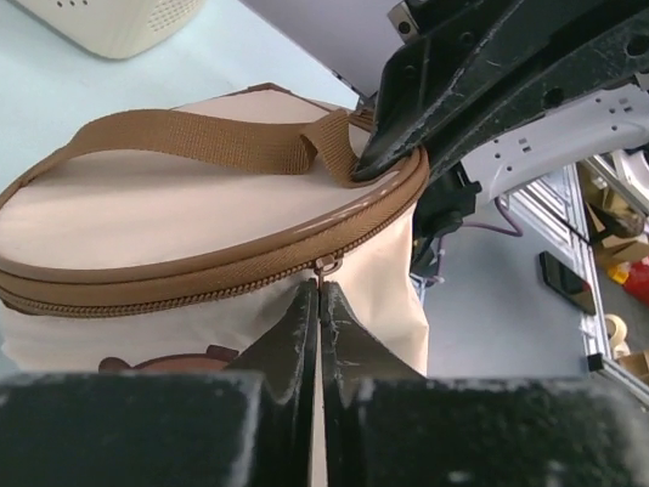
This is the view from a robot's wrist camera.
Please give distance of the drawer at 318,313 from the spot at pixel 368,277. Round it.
I can't spot any drawer.
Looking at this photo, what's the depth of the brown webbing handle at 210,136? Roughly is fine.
From the lens, the brown webbing handle at 210,136 is about 197 millimetres away.
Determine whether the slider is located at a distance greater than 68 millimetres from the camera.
yes
